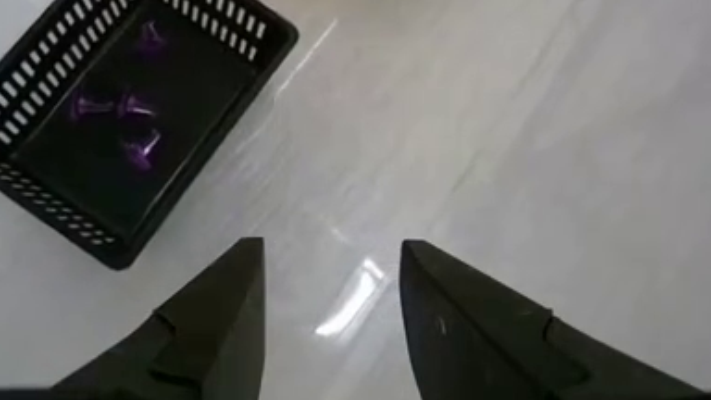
(1) Estimate the straight-line distance from the gripper tips to the black basket at (36, 100). Tell me briefly.
Solution: Measured at the fingertips, my distance to the black basket at (36, 100) is 0.267m.
